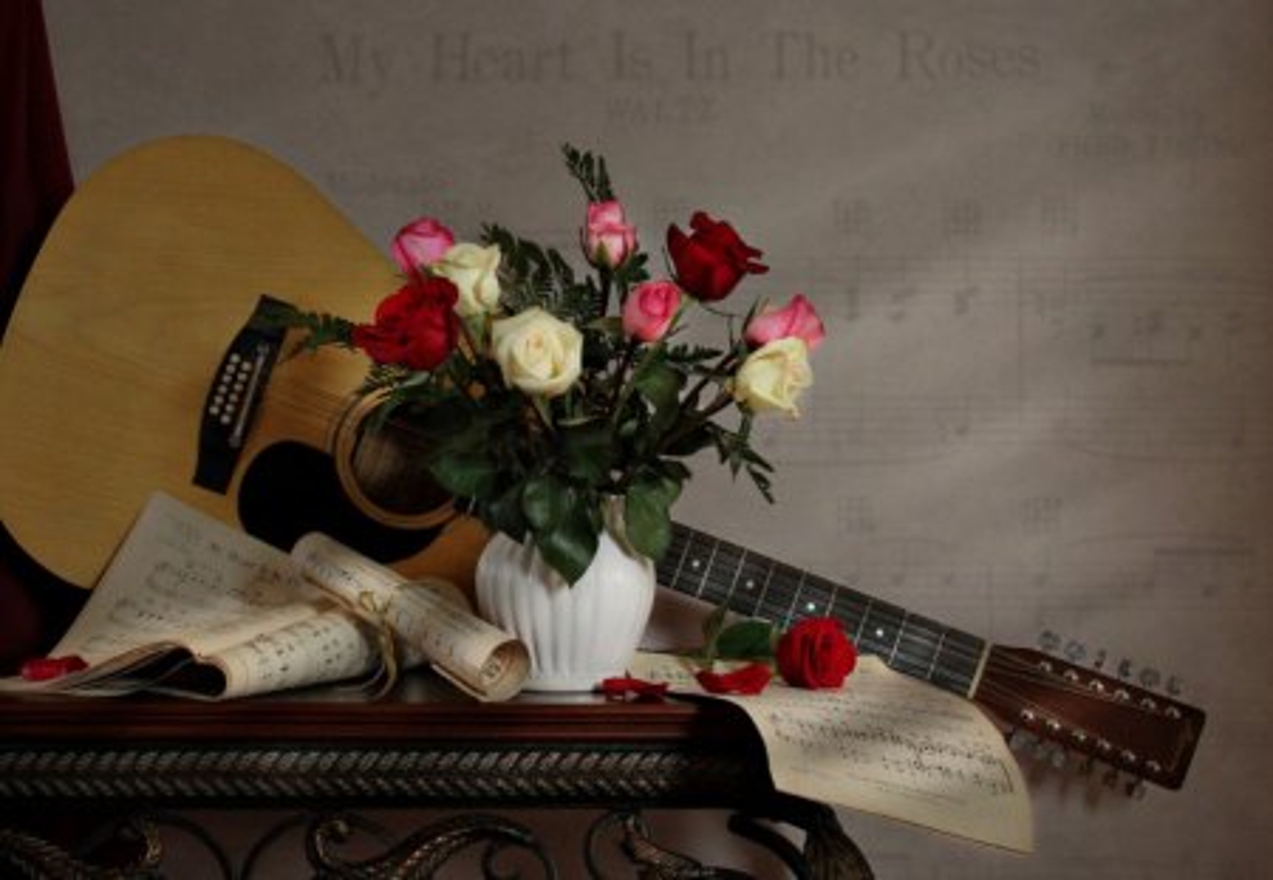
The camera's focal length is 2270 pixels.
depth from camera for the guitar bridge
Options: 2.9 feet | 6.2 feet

6.2 feet

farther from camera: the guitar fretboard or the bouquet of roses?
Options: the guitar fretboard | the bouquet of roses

the guitar fretboard

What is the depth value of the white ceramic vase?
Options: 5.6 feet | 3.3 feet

5.6 feet

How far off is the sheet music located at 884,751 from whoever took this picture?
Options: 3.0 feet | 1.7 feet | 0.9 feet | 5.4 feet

5.4 feet

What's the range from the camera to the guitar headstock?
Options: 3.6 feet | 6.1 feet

6.1 feet

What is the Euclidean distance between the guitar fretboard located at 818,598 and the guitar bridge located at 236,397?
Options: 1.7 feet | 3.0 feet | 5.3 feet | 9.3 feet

1.7 feet

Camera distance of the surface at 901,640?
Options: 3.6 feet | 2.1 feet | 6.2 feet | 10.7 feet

6.2 feet

